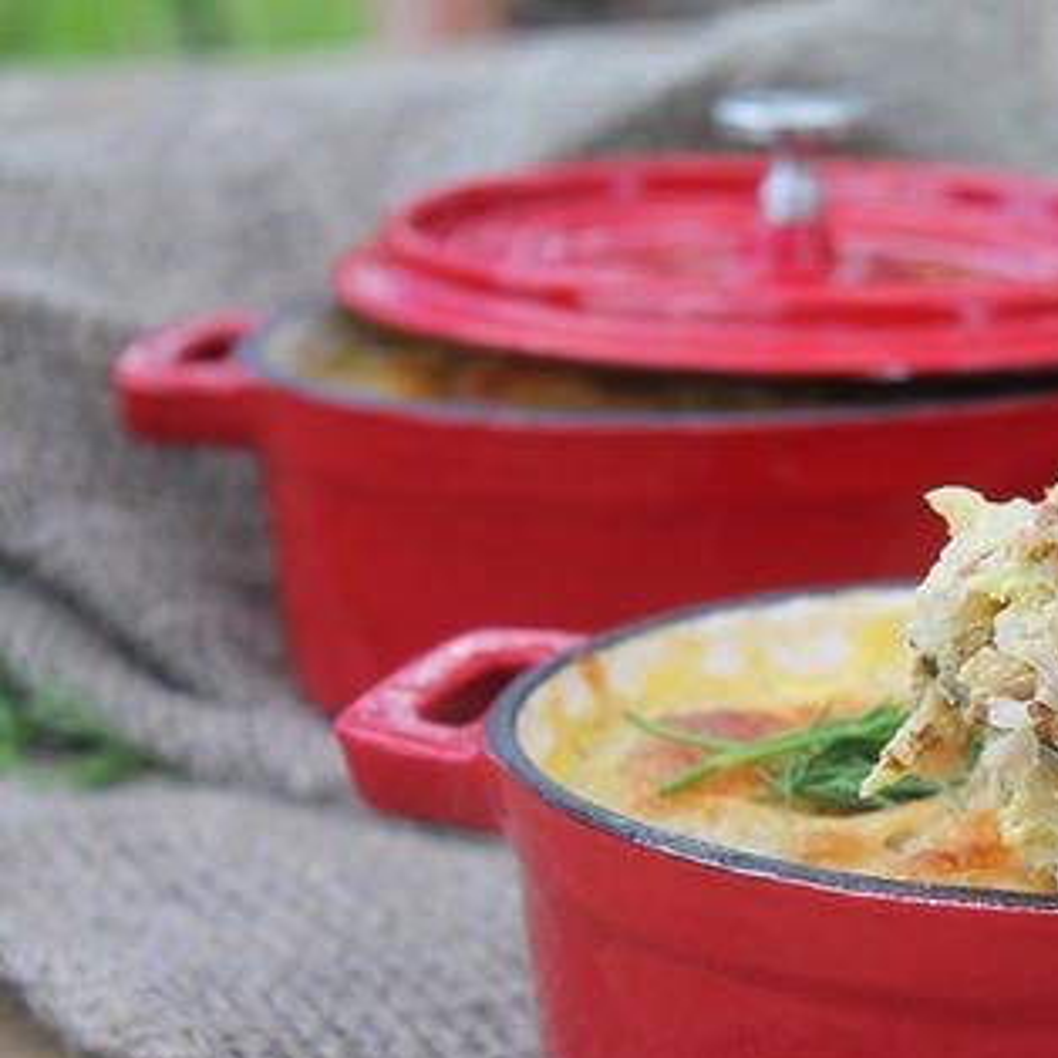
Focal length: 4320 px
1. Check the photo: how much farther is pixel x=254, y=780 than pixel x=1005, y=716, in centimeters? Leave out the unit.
16.9
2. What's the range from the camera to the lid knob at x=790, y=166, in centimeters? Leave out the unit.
57.4
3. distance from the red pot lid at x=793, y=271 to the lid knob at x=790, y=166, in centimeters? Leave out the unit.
1.5
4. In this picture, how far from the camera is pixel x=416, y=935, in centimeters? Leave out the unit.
51.9
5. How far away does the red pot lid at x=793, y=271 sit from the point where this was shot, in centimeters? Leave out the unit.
56.9
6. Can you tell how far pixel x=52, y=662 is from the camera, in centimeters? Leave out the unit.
58.5
